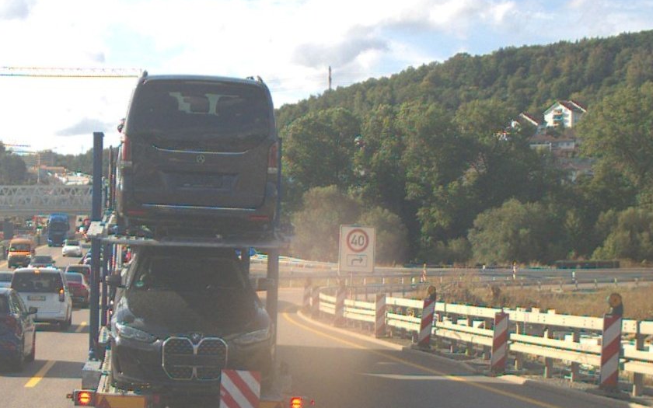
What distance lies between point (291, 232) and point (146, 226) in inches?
73.2

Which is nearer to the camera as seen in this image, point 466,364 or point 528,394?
point 528,394

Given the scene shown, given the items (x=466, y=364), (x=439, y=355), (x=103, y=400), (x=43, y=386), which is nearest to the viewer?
(x=103, y=400)

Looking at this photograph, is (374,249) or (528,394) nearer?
(528,394)

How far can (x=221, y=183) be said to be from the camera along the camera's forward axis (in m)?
13.9

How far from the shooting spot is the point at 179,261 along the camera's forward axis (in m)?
15.2

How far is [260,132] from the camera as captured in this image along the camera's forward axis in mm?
13927

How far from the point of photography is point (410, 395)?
18905 millimetres

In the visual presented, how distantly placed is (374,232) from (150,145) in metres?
31.4

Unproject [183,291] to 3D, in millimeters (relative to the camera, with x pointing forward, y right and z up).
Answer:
(14050, -1606, -927)

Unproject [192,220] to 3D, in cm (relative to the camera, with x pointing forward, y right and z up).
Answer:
(1396, -149, -17)

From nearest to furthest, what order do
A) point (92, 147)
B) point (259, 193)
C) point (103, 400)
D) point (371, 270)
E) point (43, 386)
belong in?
point (103, 400), point (259, 193), point (92, 147), point (43, 386), point (371, 270)

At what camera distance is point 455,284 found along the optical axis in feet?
179

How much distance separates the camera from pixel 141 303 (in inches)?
541

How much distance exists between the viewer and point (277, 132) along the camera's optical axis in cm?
1405

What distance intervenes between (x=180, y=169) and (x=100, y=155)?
310 cm

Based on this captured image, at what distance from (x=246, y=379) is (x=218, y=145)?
2.51 m

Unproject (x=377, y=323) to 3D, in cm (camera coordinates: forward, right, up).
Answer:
(3521, 140, -317)

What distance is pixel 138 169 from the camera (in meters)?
13.8

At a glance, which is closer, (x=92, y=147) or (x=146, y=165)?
(x=146, y=165)

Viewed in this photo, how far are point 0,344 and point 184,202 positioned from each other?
27.1 ft

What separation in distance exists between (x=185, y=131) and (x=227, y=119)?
490 mm

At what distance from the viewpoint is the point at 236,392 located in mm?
13184
